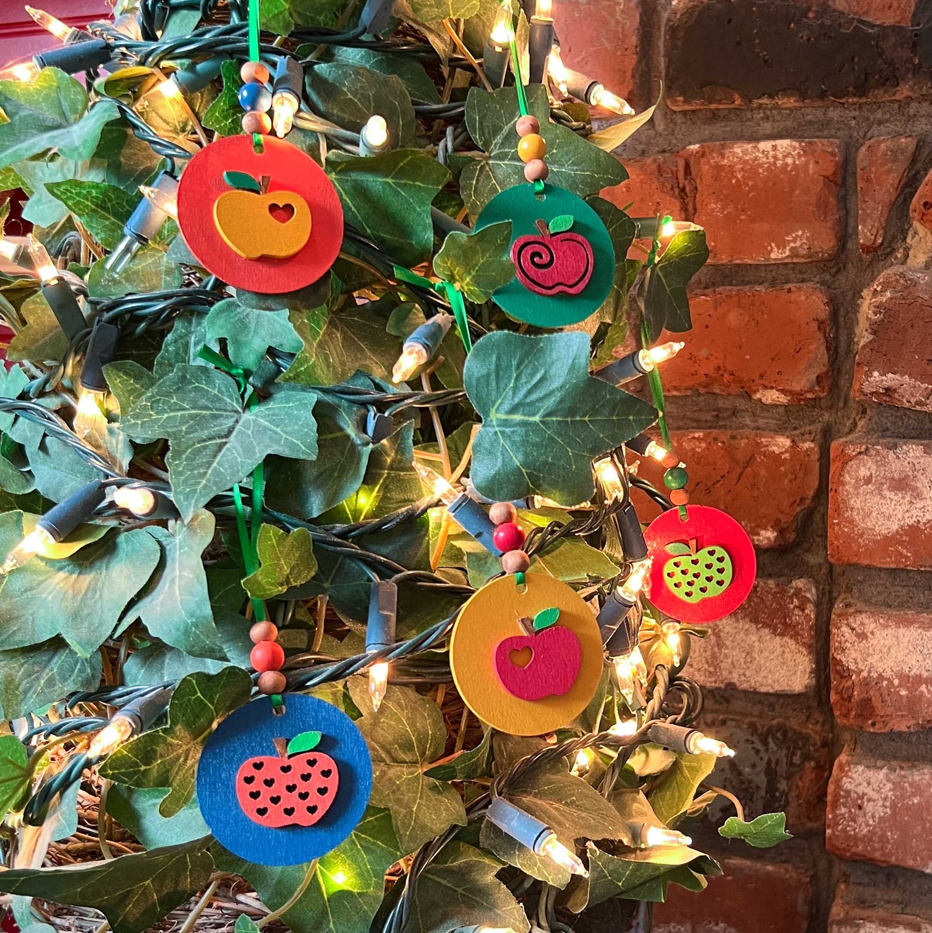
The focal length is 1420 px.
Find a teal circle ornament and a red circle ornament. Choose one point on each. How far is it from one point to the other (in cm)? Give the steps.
Teal circle ornament: pixel (553, 255), depth ≈ 67.4 cm
Red circle ornament: pixel (260, 215), depth ≈ 62.3 cm
Difference across the image ≈ 13.2 cm
Depth difference = 67.4 - 62.3 = 5.1 cm
Distance = √(difference across the image² + depth difference²) = √(13.2² + 5.1²) = 14.2 cm
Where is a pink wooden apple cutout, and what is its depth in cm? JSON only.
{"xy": [288, 784], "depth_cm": 62.5}
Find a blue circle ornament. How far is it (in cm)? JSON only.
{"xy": [284, 781], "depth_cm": 62.6}
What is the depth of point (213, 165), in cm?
62.7
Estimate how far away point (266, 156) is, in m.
0.634
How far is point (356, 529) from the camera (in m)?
0.677
